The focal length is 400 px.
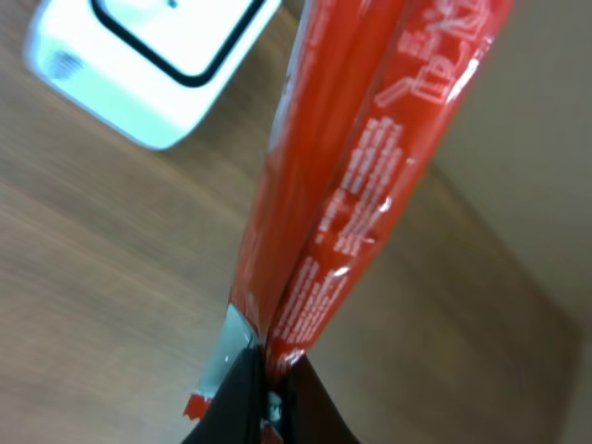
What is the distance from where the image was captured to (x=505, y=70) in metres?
0.30

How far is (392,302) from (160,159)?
0.884 feet

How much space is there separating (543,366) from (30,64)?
2.412 ft

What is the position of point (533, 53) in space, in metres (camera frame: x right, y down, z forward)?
(0.159, -0.113, 0.275)

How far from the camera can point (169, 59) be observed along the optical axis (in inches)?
7.98

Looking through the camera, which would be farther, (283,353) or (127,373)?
(127,373)

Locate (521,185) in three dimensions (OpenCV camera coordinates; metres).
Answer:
(0.224, -0.036, 0.410)

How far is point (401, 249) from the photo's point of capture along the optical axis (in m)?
0.42

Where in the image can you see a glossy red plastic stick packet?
(339, 185)

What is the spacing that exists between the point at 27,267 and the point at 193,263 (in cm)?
10.1

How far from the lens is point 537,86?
0.30m

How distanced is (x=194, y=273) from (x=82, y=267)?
0.07 m

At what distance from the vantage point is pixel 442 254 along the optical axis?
1.508ft

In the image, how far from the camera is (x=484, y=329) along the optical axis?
0.52 meters

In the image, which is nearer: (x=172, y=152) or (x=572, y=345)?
(x=172, y=152)

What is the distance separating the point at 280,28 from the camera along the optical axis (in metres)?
0.32

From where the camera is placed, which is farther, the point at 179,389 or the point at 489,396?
the point at 489,396

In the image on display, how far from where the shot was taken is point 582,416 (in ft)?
2.20
